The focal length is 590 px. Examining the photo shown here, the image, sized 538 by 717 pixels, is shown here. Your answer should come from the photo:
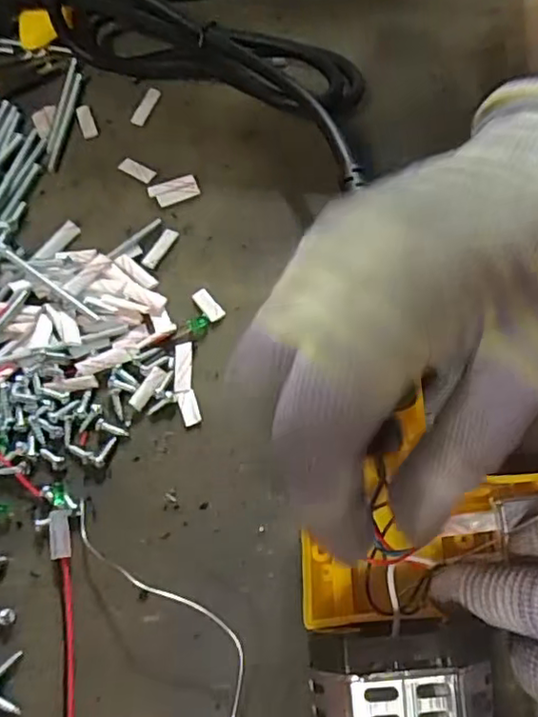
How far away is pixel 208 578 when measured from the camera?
0.235 metres

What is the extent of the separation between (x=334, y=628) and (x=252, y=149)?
231 millimetres

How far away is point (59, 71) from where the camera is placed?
0.352 meters

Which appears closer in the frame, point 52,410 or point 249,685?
point 249,685

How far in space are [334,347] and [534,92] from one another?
110 millimetres

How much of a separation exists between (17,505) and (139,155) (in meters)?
0.182

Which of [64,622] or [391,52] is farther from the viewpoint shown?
[391,52]

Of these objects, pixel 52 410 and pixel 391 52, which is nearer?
pixel 52 410

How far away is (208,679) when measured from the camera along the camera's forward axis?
22.0cm

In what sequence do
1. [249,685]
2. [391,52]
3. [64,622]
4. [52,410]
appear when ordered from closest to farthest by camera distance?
[249,685]
[64,622]
[52,410]
[391,52]

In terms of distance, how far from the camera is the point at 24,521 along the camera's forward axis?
25.7cm

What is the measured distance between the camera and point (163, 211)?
308 mm

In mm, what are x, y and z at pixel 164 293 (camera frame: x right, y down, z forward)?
(-46, -29, 288)

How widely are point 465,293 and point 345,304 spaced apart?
0.027m

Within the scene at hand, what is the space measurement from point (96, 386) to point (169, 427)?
0.128 feet

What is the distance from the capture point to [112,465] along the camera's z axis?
261 millimetres

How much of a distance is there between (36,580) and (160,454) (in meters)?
0.066

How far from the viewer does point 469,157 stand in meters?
0.163

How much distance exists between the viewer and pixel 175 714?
8.59 inches

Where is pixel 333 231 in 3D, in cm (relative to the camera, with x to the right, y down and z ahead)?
(1.7, -3.1, 14.6)

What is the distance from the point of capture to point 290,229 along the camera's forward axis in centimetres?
29.3

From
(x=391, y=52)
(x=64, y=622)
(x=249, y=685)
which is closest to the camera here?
(x=249, y=685)

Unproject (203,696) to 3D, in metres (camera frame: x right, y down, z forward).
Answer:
(-0.023, 0.125, 0.219)
